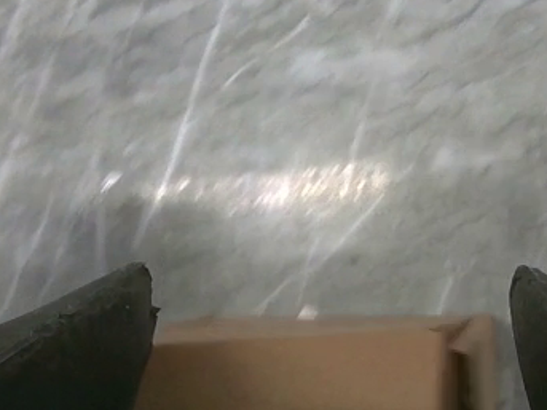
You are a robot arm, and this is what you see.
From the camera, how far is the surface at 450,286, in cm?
22.3 cm.
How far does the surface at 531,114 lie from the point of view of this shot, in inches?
8.6 in.
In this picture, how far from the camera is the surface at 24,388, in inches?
3.9 in.
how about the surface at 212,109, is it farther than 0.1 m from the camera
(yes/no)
Yes.
